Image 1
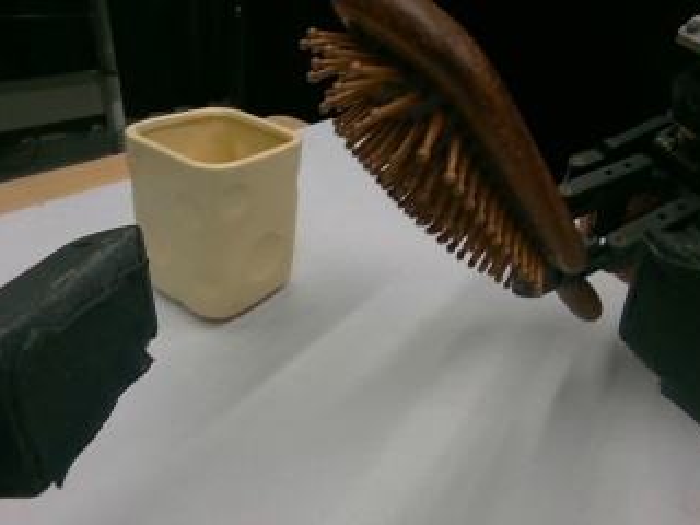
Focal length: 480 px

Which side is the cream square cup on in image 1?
Left.

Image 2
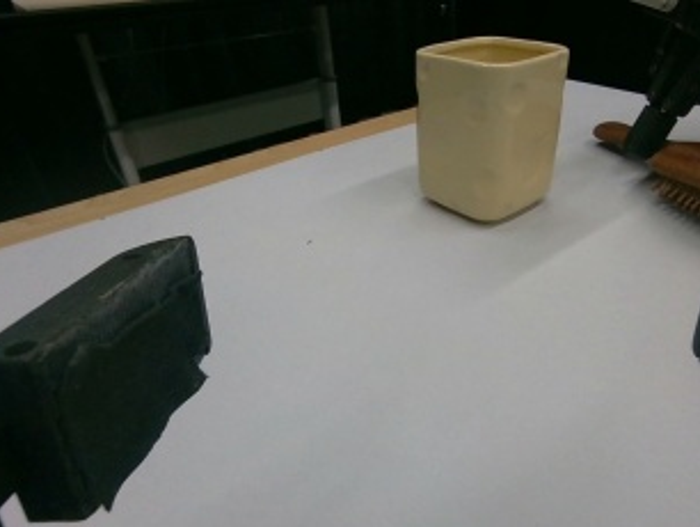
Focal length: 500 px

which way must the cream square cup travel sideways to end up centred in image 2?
Left.

